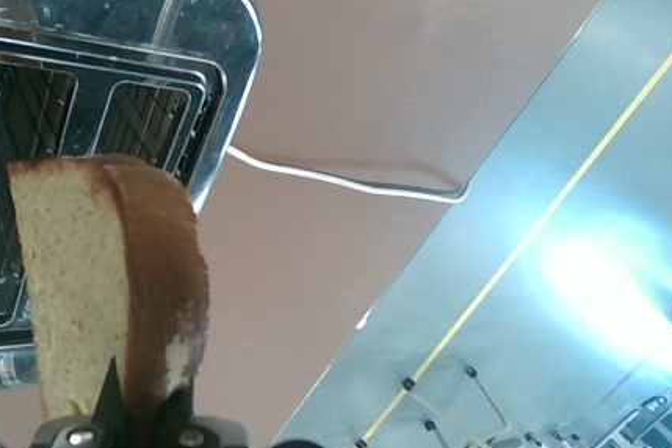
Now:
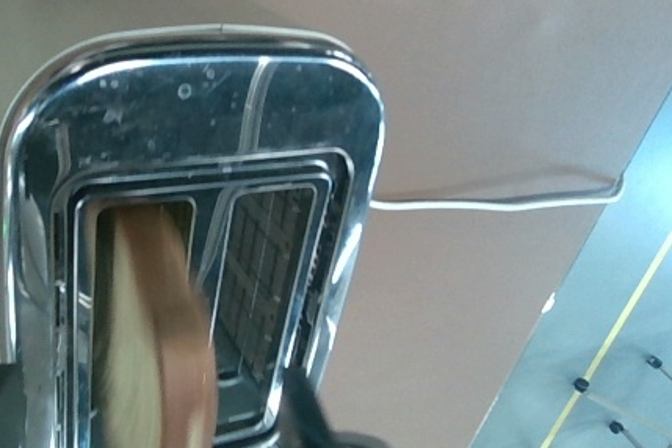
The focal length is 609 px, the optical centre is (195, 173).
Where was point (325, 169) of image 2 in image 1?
[201, 81]
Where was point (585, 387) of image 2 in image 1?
[411, 386]
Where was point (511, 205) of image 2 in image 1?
[370, 188]
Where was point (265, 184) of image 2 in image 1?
[145, 79]
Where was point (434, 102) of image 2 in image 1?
[321, 77]
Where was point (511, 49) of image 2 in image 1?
[395, 44]
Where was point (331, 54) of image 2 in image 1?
out of view
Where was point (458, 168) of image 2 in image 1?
[331, 144]
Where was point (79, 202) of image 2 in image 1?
out of view
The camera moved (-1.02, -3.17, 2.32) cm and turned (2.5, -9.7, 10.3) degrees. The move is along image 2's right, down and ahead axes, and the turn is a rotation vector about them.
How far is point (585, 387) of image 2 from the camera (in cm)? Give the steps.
Match in image 1: (411, 386)
Lens distortion: small
Without the rotation = (411, 386) rotated by (-2.5, 9.7, -10.3) degrees = (582, 380)
Shift in y = 380 − 387 = -7 px, too small to triangulate
Estimated depth ≈ 290.3 cm
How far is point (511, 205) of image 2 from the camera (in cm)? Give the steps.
Match in image 1: (370, 188)
Lens distortion: small
Without the rotation = (370, 188) rotated by (-2.5, 9.7, -10.3) degrees = (491, 173)
Shift in y = 173 − 205 = -32 px
Pixels from centre = 173 − 173 = 0 px
Depth = (focal length × move down − pixels from centre × move ahead) ÷ shift = (609 × (-3.17) − 0 × 2.32) ÷ (-32) = (-1930.53 − 0) ÷ (-32) = -1930.53 ÷ (-32) = 60.3 cm
